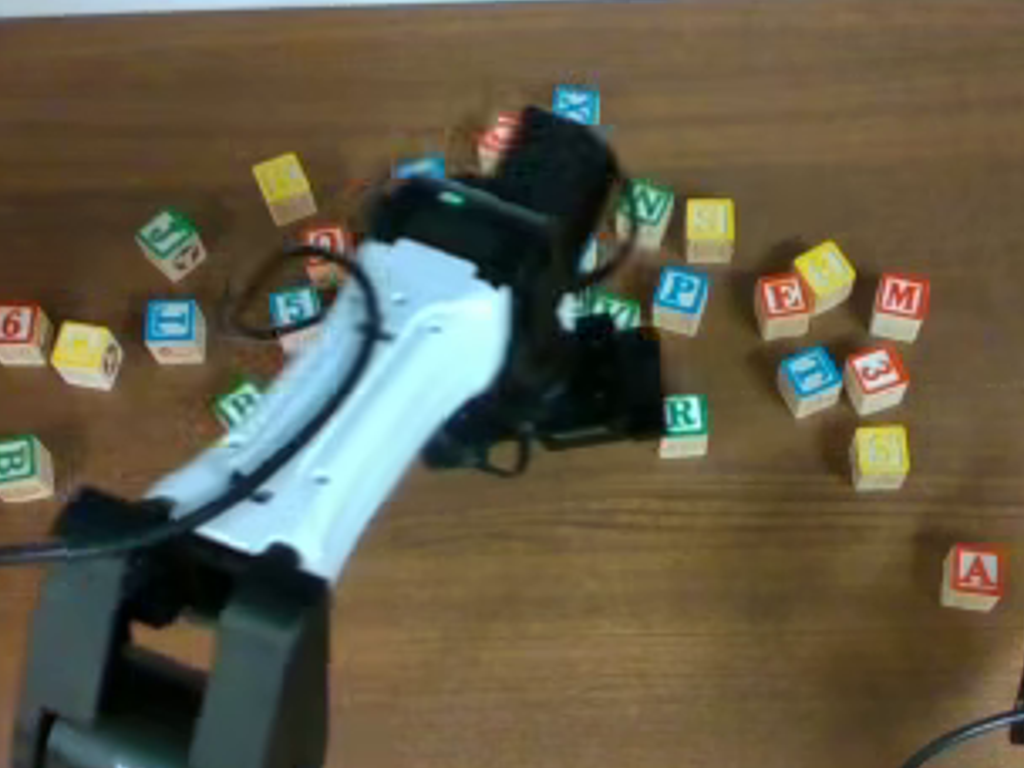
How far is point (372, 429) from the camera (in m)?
0.558
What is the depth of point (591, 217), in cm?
74.4
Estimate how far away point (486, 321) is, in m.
0.621
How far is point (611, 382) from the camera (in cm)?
80.8
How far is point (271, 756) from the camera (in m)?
0.507
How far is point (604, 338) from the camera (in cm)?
81.6
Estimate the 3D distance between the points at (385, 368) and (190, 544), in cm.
10.7
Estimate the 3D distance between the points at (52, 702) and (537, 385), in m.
0.313
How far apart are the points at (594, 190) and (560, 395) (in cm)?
11.0
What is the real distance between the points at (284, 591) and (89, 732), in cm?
9.2
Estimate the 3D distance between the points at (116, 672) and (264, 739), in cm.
7.3
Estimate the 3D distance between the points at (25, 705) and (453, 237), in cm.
24.6
